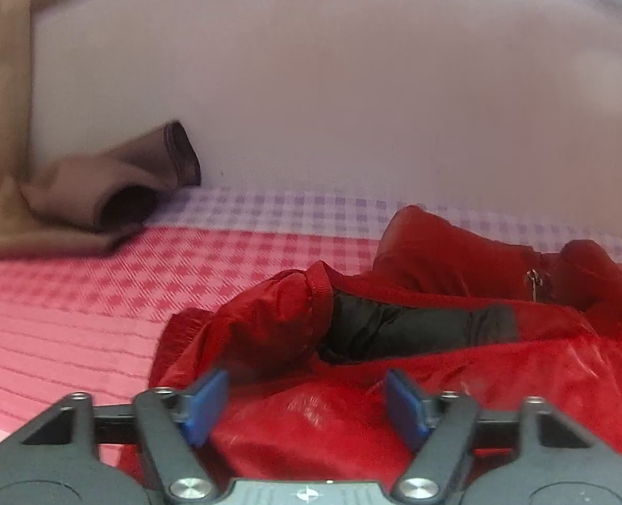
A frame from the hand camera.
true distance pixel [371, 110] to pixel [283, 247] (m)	0.174
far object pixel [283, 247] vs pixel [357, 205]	pixel [357, 205]
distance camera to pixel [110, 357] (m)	0.255
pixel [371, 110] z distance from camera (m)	0.400
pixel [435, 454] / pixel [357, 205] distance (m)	0.394
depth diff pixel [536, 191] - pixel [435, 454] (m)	0.315
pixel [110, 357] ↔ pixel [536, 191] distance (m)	0.445
